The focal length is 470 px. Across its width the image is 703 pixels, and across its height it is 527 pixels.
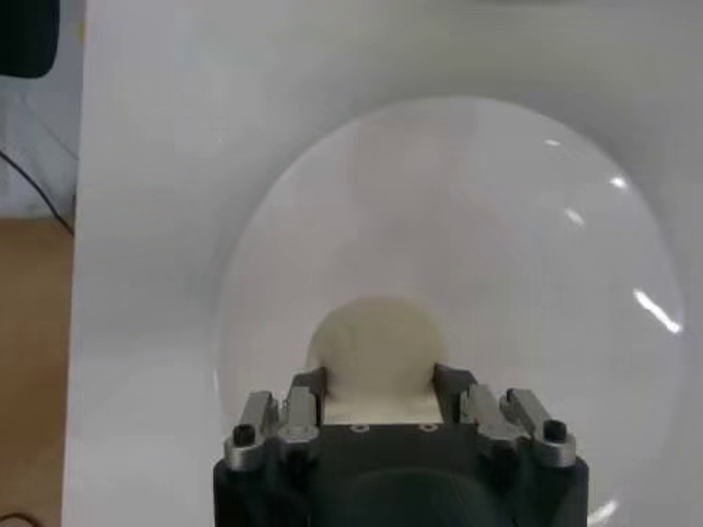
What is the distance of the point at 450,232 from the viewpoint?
0.314m

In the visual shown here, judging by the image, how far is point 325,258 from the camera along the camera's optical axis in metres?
0.300

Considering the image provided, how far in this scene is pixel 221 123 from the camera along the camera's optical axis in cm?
30.0

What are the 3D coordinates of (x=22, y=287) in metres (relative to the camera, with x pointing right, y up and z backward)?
(-0.703, -0.051, -1.013)

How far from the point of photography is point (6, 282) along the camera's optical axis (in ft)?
3.311

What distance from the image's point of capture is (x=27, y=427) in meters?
1.018

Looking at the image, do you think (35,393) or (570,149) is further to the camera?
(35,393)

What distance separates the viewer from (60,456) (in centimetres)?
102.5

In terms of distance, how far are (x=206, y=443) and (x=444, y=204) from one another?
0.219 metres

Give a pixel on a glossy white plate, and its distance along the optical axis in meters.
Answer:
(501, 244), 0.320 meters

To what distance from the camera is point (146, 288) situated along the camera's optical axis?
0.972 feet

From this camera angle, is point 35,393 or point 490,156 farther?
point 35,393

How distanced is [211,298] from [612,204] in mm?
270

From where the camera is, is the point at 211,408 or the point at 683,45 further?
the point at 683,45

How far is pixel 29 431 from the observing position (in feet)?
3.339

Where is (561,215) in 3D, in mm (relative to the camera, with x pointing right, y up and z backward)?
(143, 33, -318)

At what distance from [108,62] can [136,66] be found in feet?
0.055

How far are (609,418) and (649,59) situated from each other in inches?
10.26
